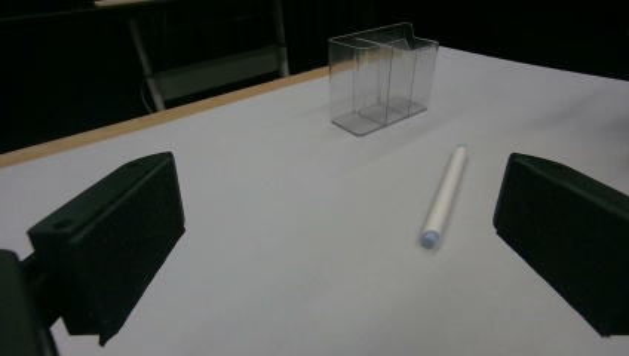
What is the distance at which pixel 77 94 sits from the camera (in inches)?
62.81

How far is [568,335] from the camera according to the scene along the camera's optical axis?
181 millimetres

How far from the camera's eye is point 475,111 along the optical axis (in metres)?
0.429

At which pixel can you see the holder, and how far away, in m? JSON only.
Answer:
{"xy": [381, 79], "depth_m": 0.368}

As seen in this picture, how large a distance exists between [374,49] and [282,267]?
0.818 feet

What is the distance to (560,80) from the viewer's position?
50.1cm

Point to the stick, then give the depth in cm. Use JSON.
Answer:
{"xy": [445, 196], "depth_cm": 27.0}

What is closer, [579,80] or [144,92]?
[579,80]

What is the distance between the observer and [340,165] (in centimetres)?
34.3

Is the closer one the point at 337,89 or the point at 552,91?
the point at 337,89

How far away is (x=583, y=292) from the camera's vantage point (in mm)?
64

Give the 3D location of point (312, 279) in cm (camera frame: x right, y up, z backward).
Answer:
(-0.2, -7.1, -22.5)

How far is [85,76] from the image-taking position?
5.142 feet

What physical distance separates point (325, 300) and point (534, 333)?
4.83 inches

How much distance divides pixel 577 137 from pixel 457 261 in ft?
0.831

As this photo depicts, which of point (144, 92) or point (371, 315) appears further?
point (144, 92)

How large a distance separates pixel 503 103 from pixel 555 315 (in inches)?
13.32

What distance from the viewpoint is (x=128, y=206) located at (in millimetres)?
68

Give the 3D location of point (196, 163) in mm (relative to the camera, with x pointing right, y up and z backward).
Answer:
(-133, 16, -363)
